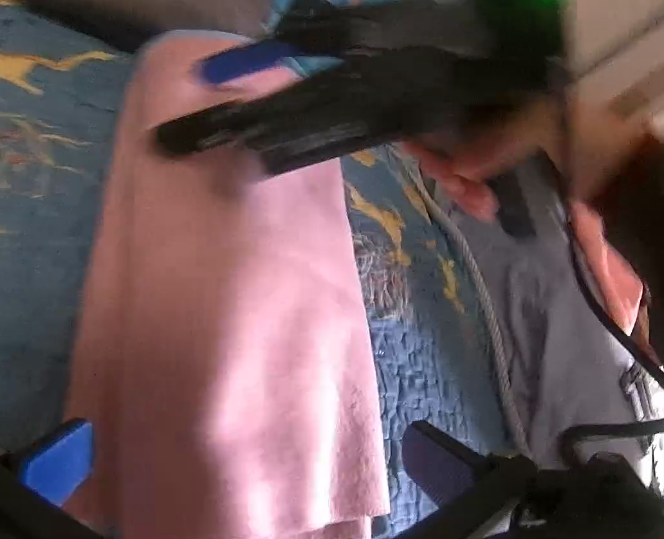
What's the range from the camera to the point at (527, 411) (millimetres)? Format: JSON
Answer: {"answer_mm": 593}
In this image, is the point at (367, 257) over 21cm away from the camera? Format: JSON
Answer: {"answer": true}
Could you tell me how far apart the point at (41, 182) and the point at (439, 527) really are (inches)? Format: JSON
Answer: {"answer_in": 10.9}
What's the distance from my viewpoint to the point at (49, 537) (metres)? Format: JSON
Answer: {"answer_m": 0.056}
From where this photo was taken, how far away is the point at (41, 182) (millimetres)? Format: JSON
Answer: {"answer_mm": 249}
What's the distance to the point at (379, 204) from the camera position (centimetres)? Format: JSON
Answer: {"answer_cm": 57.3}
